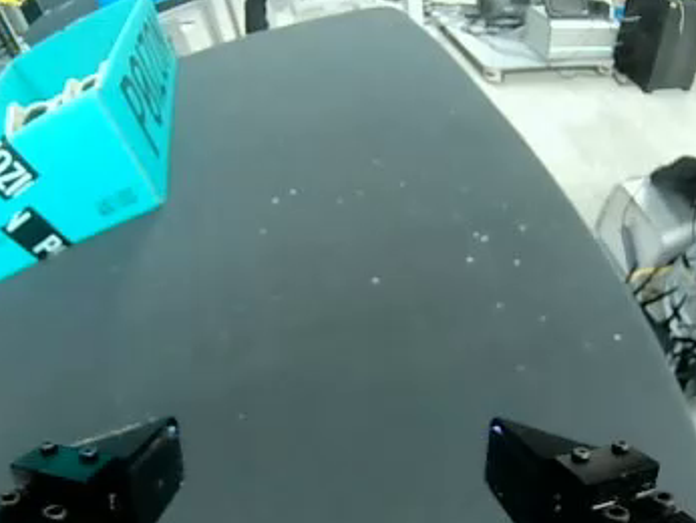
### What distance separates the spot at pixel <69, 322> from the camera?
13.9 inches.

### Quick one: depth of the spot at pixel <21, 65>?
20.5 inches.

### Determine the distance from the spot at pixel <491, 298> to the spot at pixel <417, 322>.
2.4 inches.

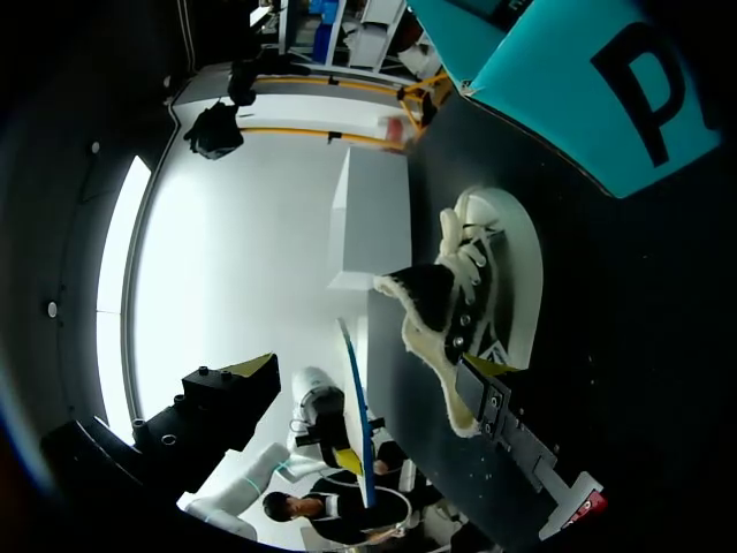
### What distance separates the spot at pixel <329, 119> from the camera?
75.1 inches.

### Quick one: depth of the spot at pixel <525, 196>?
8.0 inches.

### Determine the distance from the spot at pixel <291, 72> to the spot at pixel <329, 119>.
24.8 inches.

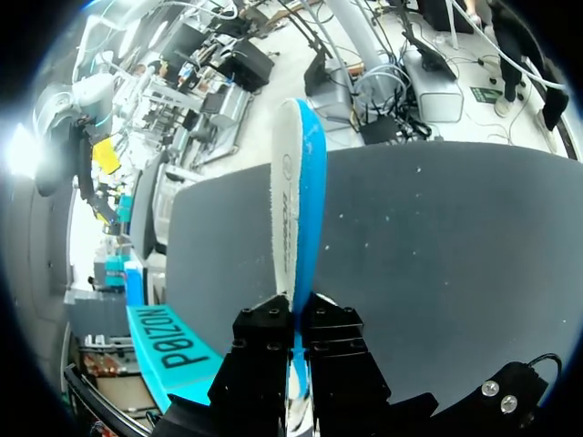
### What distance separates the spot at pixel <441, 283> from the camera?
5.6 inches.

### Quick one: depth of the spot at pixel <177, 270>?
18.4 inches.

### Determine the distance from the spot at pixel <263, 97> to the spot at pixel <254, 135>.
19.3 inches.

